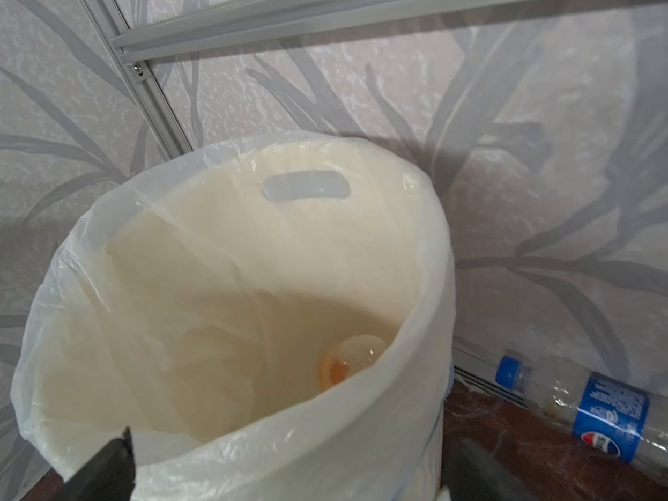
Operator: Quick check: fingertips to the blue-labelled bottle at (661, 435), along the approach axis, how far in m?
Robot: 0.135
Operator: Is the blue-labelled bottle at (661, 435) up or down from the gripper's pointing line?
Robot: down
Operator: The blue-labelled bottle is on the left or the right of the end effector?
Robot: right
